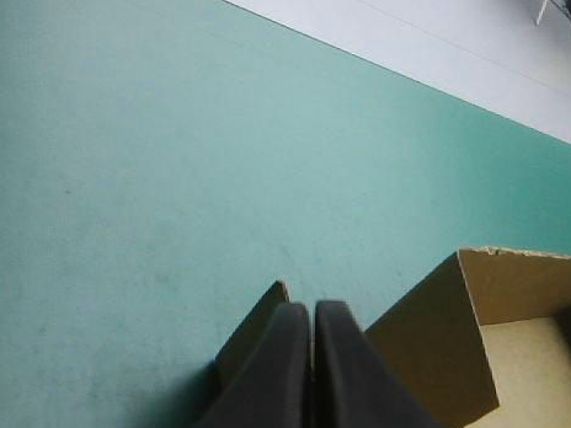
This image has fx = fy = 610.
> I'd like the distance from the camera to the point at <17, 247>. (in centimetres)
31.4 cm
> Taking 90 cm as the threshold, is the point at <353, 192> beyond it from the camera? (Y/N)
N
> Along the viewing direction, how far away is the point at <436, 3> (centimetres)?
258.6 cm
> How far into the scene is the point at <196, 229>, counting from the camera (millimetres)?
375 mm
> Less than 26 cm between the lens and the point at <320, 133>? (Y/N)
N
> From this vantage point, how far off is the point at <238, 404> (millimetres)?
82 mm
